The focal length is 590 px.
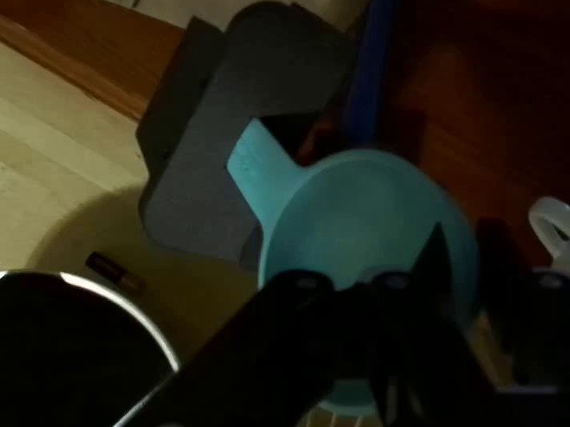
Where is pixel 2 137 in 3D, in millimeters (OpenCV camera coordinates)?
(-241, -66, 540)

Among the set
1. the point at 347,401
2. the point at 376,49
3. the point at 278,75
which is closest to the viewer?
the point at 347,401

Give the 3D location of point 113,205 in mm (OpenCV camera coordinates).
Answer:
(-148, -7, 535)

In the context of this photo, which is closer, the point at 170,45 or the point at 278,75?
the point at 278,75

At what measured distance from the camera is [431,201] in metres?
0.152

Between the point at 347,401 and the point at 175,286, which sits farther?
the point at 175,286

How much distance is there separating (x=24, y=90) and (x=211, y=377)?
511mm

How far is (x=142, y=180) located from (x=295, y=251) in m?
0.398

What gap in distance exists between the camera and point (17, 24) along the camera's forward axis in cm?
37.7

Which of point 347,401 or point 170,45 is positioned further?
point 170,45

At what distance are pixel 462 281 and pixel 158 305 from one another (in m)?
0.429

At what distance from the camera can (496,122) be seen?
366mm

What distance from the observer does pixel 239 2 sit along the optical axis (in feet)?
1.209

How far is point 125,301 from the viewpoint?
415mm

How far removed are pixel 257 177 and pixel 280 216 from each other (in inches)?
1.19

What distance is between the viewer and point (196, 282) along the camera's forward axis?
20.81 inches

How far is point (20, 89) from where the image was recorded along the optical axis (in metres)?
0.542

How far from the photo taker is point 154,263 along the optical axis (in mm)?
531

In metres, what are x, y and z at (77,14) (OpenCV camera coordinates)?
(-0.126, -0.122, 0.374)

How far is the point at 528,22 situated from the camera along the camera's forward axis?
1.179ft

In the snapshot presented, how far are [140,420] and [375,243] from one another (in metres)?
0.082

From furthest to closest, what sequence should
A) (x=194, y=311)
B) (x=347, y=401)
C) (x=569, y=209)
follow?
(x=194, y=311), (x=569, y=209), (x=347, y=401)

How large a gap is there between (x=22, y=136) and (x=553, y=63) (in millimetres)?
439
